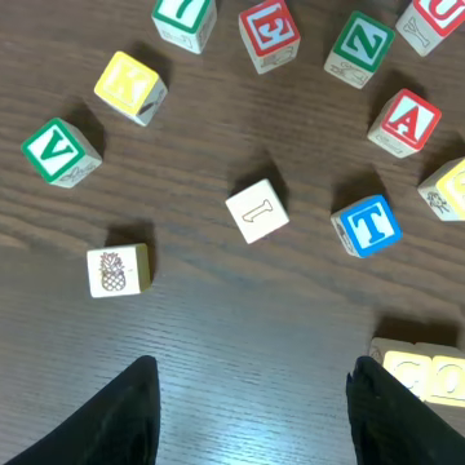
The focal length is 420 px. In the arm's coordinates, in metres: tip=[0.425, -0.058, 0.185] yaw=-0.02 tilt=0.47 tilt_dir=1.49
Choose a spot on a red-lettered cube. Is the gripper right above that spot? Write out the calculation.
Red-lettered cube: pixel (404, 124)
Going straight down, the gripper lands at: (239, 284)
Offset right in the image ≈ 0.100 m
Offset up in the image ≈ 0.102 m
Image right, in the arm's axes = (cos(yaw), sin(yaw)) = (cos(-0.02), sin(-0.02)) = (1.000, -0.020)
Image up, in the arm's axes = (-sin(yaw), cos(yaw)) = (0.020, 1.000)
Move = offset right × image right + offset up × image up = 0.100 × (1.000, -0.020) + 0.102 × (0.020, 1.000) = (0.102, 0.100) m
Goal = tip + move = (0.425, -0.058) + (0.102, 0.100) = (0.527, 0.042) m
Length of the move = √(0.102² + 0.100²) = 0.143 m
Lined up (within 0.02 m)? 0.143 ≥ 0.02, so no
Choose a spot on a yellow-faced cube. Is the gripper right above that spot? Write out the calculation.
Yellow-faced cube: pixel (132, 89)
Going straight down, the gripper lands at: (239, 284)
Offset right in the image ≈ -0.066 m
Offset up in the image ≈ 0.121 m
Image right, in the arm's axes = (cos(yaw), sin(yaw)) = (cos(-0.02), sin(-0.02)) = (1.000, -0.020)
Image up, in the arm's axes = (-sin(yaw), cos(yaw)) = (0.020, 1.000)
Move = offset right × image right + offset up × image up = -0.066 × (1.000, -0.020) + 0.121 × (0.020, 1.000) = (-0.064, 0.122) m
Goal = tip + move = (0.425, -0.058) + (-0.064, 0.122) = (0.361, 0.064) m
Length of the move = √((-0.064)² + 0.122²) = 0.138 m
Lined up (within 0.02 m)? 0.138 ≥ 0.02, so no
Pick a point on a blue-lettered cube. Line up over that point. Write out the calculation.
Blue-lettered cube: pixel (367, 226)
Going straight down, the gripper lands at: (239, 284)
Offset right in the image ≈ 0.078 m
Offset up in the image ≈ 0.040 m
Image right, in the arm's axes = (cos(yaw), sin(yaw)) = (cos(-0.02), sin(-0.02)) = (1.000, -0.020)
Image up, in the arm's axes = (-sin(yaw), cos(yaw)) = (0.020, 1.000)
Move = offset right × image right + offset up × image up = 0.078 × (1.000, -0.020) + 0.040 × (0.020, 1.000) = (0.079, 0.038) m
Goal = tip + move = (0.425, -0.058) + (0.079, 0.038) = (0.504, -0.020) m
Length of the move = √(0.079² + 0.038²) = 0.088 m
Lined up before the move (within 0.02 m)? 0.088 ≥ 0.02, so no
